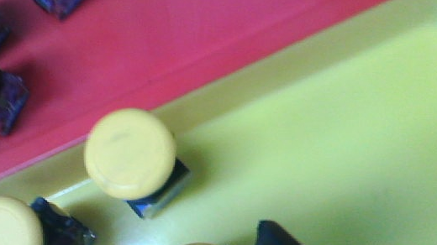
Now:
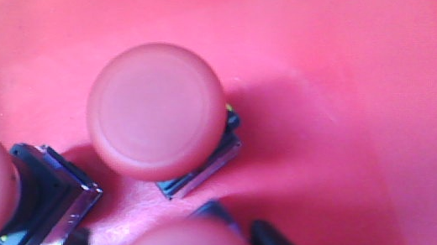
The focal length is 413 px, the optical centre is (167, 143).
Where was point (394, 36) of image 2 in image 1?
out of view
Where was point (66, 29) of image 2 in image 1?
out of view
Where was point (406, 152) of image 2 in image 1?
out of view
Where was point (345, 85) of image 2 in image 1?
out of view
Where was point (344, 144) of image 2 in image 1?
out of view
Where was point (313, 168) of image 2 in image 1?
out of view
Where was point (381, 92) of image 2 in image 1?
out of view
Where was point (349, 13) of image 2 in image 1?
out of view
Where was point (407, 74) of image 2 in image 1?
out of view
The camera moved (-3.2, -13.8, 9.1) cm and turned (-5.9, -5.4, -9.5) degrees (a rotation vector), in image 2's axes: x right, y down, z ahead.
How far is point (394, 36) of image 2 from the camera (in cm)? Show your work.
Match in image 1: out of view, so can't triangulate
Depth by eye ≈ 17.9 cm
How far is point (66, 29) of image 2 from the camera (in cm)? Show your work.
Match in image 1: out of view, so can't triangulate
Depth by eye ≈ 20.4 cm
